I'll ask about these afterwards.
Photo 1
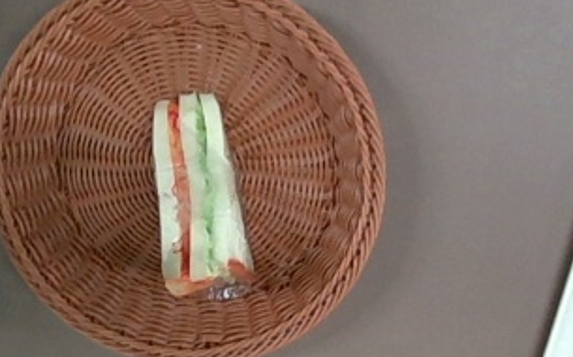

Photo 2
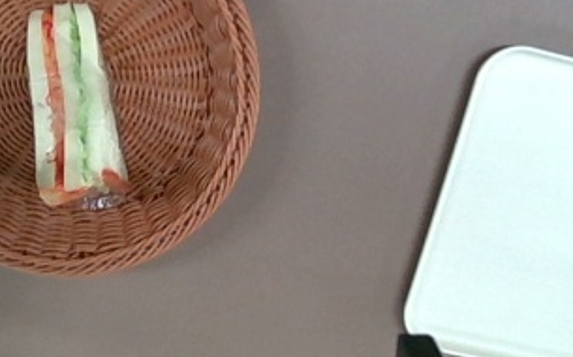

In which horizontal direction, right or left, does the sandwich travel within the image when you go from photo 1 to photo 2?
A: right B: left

B: left

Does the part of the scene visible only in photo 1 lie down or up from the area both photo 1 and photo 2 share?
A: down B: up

B: up

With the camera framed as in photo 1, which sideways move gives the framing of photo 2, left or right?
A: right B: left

A: right

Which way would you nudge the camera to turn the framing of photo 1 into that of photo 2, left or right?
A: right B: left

A: right

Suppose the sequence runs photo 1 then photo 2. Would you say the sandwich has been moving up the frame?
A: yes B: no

A: yes

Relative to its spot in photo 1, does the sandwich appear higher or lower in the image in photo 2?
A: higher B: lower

A: higher

